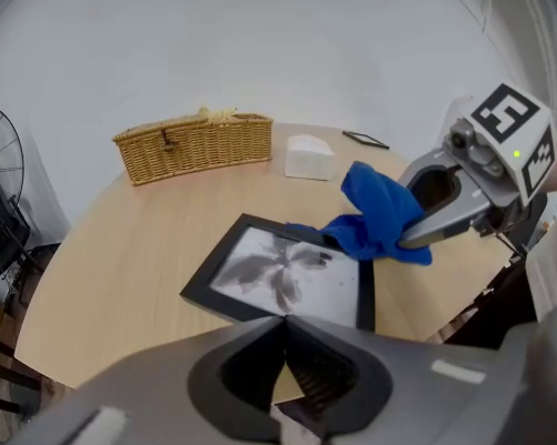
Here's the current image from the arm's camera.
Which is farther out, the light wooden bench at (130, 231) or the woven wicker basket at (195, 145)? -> woven wicker basket
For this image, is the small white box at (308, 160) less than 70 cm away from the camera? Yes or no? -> Yes
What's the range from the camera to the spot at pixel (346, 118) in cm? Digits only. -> 86.4
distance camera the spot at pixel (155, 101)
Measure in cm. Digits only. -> 64.5
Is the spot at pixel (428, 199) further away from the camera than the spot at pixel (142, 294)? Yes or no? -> Yes
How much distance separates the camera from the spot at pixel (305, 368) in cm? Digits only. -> 7.2
